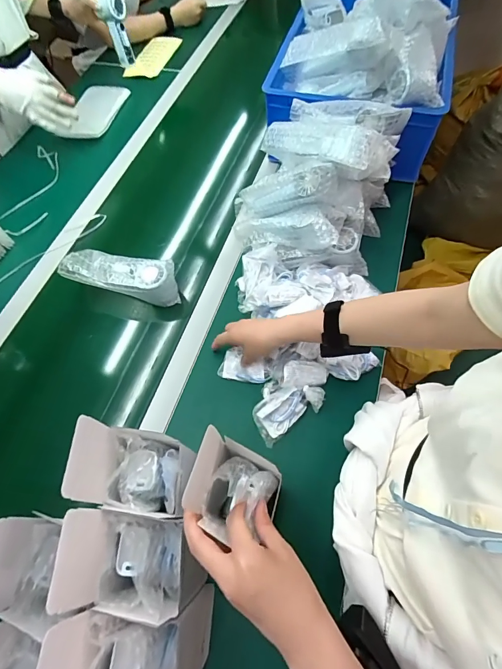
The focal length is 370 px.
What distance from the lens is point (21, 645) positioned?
1.075 ft

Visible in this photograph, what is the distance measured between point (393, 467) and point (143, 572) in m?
0.267

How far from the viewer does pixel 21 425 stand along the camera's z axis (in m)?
0.878

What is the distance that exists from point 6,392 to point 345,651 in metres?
0.848

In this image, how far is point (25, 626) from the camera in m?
0.321

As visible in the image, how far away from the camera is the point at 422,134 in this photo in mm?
652

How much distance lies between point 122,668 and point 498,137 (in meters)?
1.626

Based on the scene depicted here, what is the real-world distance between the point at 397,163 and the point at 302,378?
48.7 cm

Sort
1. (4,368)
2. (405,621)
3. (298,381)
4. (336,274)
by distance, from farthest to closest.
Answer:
1. (4,368)
2. (336,274)
3. (298,381)
4. (405,621)

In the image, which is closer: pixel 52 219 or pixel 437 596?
pixel 437 596

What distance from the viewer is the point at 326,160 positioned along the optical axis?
55.1 centimetres

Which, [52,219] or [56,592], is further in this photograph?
[52,219]

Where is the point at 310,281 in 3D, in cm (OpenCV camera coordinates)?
(10.2, -9.3, 61.5)

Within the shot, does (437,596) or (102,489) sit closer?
(437,596)

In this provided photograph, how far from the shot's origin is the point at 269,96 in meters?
0.681

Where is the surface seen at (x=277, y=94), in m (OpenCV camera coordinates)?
(0.052, -0.458, 0.671)

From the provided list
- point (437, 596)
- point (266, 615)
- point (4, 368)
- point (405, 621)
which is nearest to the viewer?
point (437, 596)

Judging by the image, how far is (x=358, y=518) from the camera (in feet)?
1.306

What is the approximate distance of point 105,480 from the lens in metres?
0.370

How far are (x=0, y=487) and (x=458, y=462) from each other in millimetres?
934

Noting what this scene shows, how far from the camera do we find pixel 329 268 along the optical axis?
25.82 inches

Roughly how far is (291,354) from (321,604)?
0.336 m

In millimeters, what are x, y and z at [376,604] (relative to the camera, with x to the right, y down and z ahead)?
(119, 250, 352)
